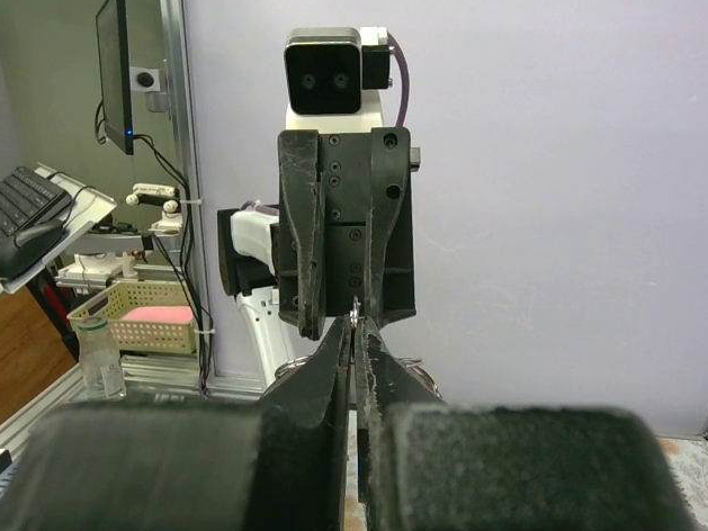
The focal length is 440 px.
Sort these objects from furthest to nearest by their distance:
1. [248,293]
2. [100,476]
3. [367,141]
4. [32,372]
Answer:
[32,372] > [248,293] > [367,141] > [100,476]

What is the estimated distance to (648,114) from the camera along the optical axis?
67.7cm

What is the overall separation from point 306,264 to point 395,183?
6.7cm

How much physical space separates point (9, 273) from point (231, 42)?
46.5cm

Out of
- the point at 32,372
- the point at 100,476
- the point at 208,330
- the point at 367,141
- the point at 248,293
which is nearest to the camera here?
the point at 100,476

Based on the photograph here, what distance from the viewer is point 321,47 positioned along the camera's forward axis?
9.09 inches

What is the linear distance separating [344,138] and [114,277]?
1.312 meters

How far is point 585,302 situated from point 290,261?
0.723 metres

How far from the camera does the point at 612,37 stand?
25.54 inches

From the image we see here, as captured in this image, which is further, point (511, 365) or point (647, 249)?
point (511, 365)

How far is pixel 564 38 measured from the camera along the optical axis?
25.82 inches

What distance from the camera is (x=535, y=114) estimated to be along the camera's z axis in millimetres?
695

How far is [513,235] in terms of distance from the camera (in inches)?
30.09

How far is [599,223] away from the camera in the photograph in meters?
0.741

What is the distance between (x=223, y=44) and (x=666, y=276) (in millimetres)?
846

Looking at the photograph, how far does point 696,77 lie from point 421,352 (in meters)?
0.628

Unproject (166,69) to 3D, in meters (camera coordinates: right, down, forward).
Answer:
(-0.302, -0.315, 0.707)

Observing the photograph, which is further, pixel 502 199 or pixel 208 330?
pixel 208 330

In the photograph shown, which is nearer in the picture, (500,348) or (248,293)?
(248,293)

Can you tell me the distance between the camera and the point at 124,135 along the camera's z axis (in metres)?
0.615

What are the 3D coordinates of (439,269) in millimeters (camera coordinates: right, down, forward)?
(155, 7, 800)

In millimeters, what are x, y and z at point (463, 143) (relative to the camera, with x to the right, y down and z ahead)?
(179, -200, 722)

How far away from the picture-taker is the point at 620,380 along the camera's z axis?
83.5cm
